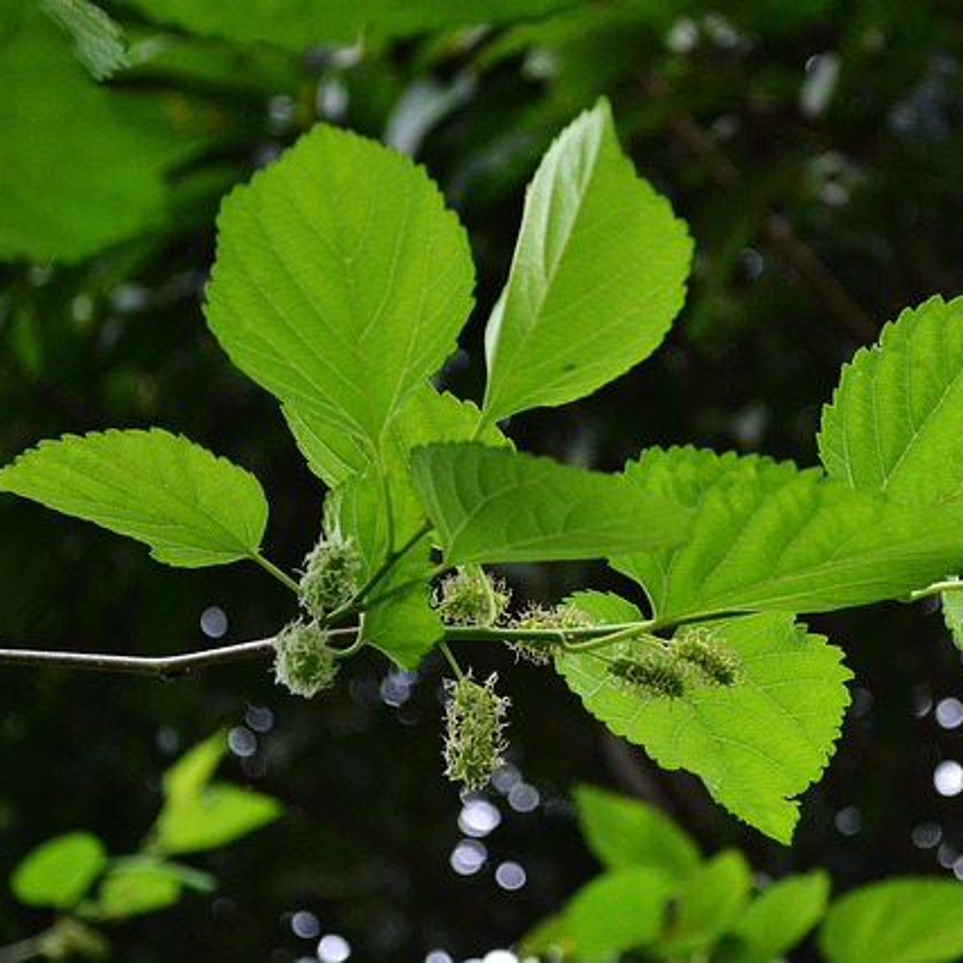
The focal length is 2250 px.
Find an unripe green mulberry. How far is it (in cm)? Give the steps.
Location: (474, 731)
Edge pixels: (472, 788), (474, 682)
Apparent span = √((474 - 472)² + (788 - 682)²) = 106 px
Real span ≈ 1.9 cm
Depth = focal length × real span / apparent span = 2250 × 1.9 / 106 = 40.3 cm
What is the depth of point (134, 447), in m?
0.391
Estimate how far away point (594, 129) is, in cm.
35.9
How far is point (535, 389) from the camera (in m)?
0.384
